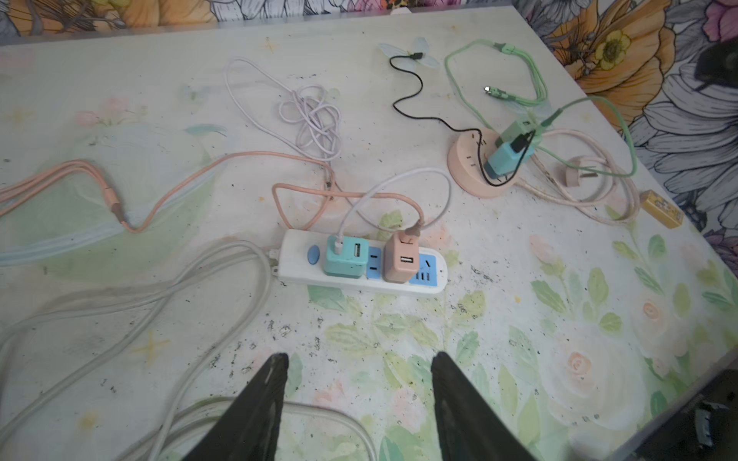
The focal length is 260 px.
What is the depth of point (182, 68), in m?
0.386
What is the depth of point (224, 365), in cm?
25.6
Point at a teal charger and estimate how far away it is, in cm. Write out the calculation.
Position in the image: (347, 264)
Opposite edges: (326, 254), (368, 259)
Apparent size = √((368 - 326)² + (259 - 254)²) = 42 px
Actual size ≈ 3.9 cm
Depth = focal length × actual size / apparent size = 260 × 3.9 / 42 = 24.1 cm
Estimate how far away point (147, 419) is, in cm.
23.1
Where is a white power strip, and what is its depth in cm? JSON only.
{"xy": [296, 269], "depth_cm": 27.6}
